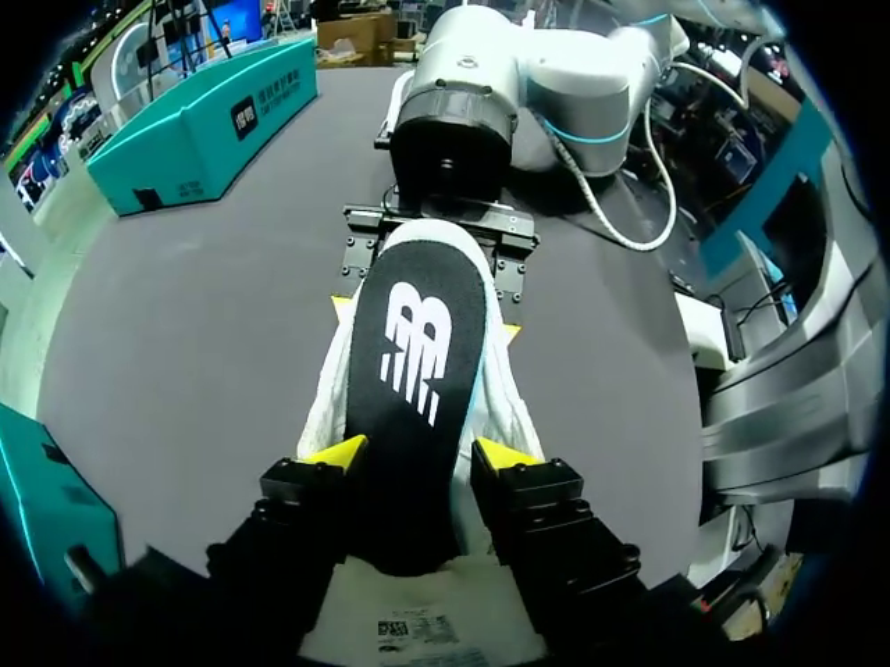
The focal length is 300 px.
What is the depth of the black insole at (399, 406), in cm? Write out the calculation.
Actual size: about 5.0 cm
Edge pixels: (348, 400), (466, 414)
Size in pixels = sqrt((466 - 348)^2 + (414 - 400)^2) = 119 px
Depth = focal length * actual size / size in pixels = 300 * 5.0 / 119 = 12.6 cm
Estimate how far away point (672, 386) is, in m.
0.237
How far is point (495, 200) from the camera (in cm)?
18.4
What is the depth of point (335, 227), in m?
0.272
